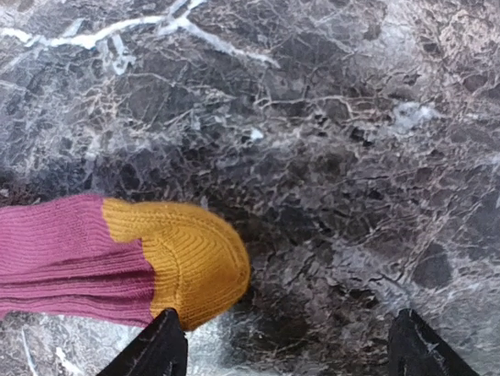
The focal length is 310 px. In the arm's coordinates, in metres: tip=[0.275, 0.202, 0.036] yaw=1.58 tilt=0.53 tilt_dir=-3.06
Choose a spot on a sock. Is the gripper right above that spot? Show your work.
Sock: at (116, 261)
Where the gripper would land: (292, 282)
Gap right in the picture ≈ -0.063 m
Gap up in the picture ≈ 0.008 m
Picture right, in the arm's axes = (cos(yaw), sin(yaw)) = (cos(1.58), sin(1.58)) = (-0.009, 1.000)
Picture up, in the arm's axes = (-sin(yaw), cos(yaw)) = (-1.000, -0.009)
Move = gap right × picture right + gap up × picture up = -0.063 × (-0.009, 1.000) + 0.008 × (-1.000, -0.009) = (-0.007, -0.063) m
New position = tip + move = (0.275, 0.202) + (-0.007, -0.063) = (0.268, 0.139) m
Distance to move = √((-0.007)² + (-0.063)²) = 0.063 m
Lined up (within 0.02 m)? 0.063 ≥ 0.02, so no
